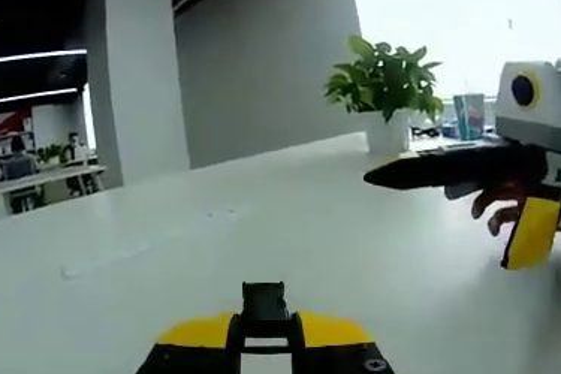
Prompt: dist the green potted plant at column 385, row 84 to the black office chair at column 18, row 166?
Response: I'd say 3.942 m.

